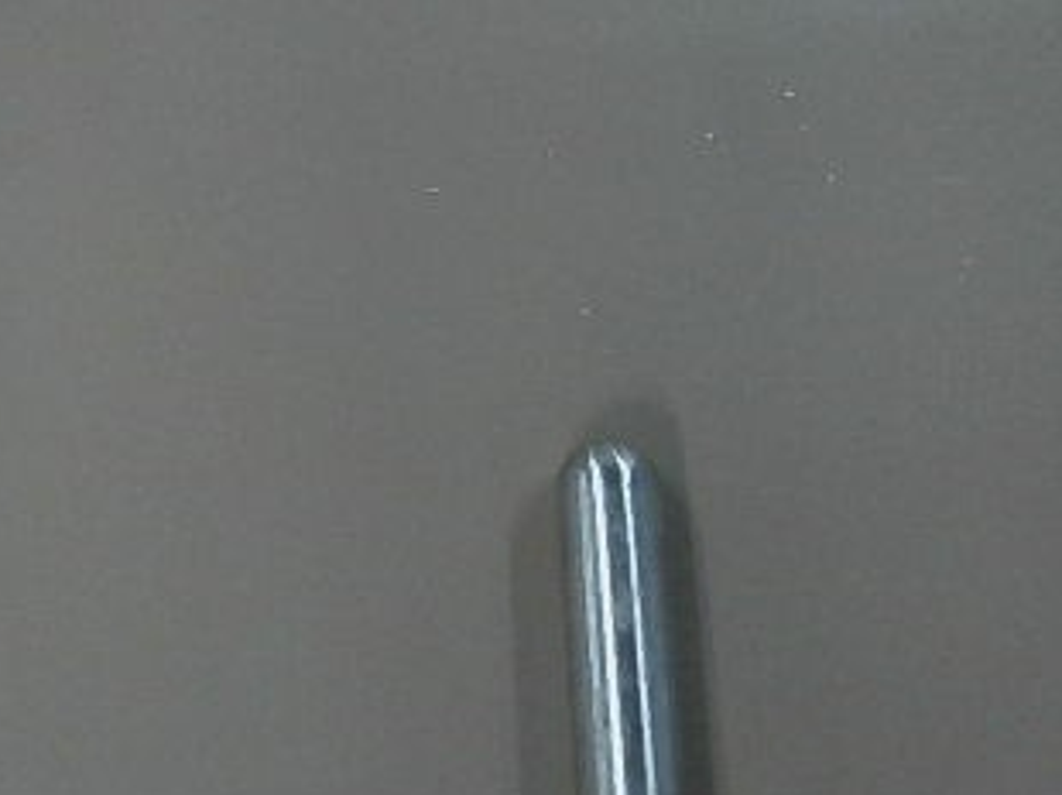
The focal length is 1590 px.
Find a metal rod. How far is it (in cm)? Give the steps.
Pixel: (614, 502)
Edges: (580, 744), (676, 738)
Apparent size = √((676 - 580)² + (744 - 738)²) = 96 px
Physical size ≈ 2.2 cm
Depth = focal length × physical size / apparent size = 1590 × 2.2 / 96 = 36.4 cm
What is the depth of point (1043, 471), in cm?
39.9
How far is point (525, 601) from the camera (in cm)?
38.3
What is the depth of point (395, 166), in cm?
40.6
